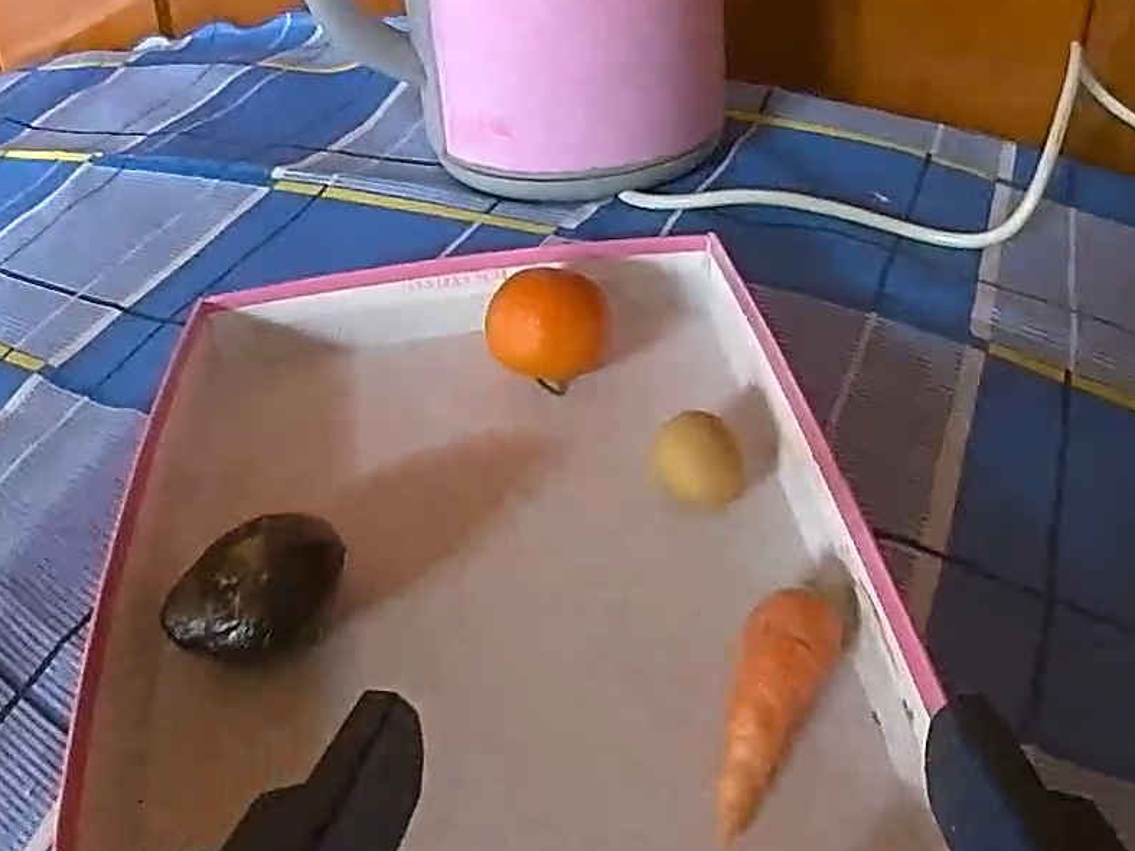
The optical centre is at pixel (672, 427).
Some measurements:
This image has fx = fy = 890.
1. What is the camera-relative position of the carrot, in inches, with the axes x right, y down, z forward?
(1.1, 1.5, 7.8)
